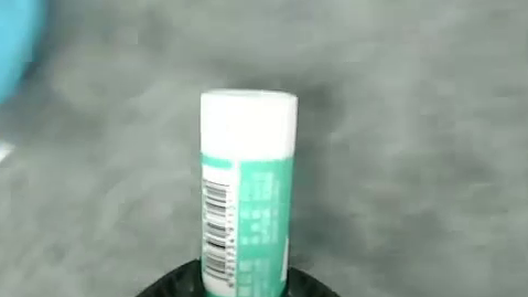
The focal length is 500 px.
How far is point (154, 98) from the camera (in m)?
0.121
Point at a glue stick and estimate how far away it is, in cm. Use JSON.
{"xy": [247, 126], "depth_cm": 10.0}
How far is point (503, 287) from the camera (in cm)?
13.5
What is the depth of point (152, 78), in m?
0.119
